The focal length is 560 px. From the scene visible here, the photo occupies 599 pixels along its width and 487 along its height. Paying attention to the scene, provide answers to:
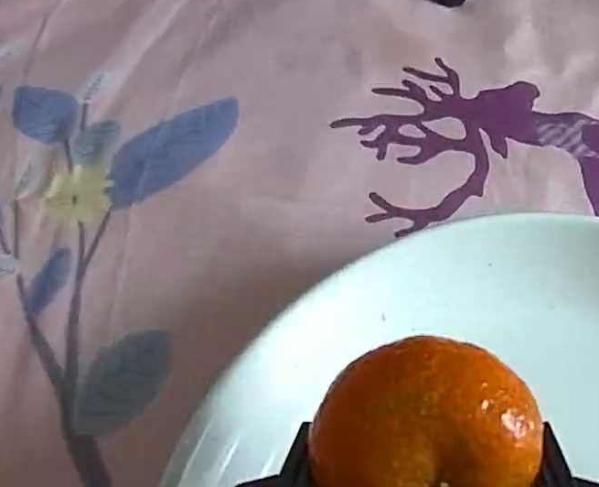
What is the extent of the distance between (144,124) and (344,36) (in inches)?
4.28

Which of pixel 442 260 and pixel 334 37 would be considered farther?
pixel 334 37

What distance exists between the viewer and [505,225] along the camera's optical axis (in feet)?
0.55

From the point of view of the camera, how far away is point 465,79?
25.5cm

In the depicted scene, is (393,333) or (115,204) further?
(115,204)

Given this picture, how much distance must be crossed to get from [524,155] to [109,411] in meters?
0.19

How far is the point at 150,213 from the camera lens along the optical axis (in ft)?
0.69

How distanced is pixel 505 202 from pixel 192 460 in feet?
0.50

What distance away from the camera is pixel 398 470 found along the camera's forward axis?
0.09m

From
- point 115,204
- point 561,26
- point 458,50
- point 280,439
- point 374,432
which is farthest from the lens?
point 561,26

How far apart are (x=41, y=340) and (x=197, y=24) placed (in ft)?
0.58

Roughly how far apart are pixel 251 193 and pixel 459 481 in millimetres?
148

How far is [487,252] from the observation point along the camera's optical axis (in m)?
0.17

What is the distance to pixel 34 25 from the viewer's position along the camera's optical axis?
11.14 inches

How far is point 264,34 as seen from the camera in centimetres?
27.1

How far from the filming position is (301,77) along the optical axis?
252 mm

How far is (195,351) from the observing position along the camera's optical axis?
0.18 m

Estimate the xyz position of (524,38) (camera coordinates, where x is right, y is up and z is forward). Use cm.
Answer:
(11.9, 11.6, 27.9)

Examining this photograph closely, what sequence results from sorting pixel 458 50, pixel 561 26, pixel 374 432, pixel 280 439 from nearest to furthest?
pixel 374 432 → pixel 280 439 → pixel 458 50 → pixel 561 26

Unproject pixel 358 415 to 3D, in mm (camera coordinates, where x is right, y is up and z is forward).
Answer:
(10, -29, 93)

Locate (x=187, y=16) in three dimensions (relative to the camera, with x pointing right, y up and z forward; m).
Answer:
(-0.065, 0.121, 0.282)

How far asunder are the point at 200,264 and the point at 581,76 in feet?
0.71

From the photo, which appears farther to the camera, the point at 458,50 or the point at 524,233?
the point at 458,50
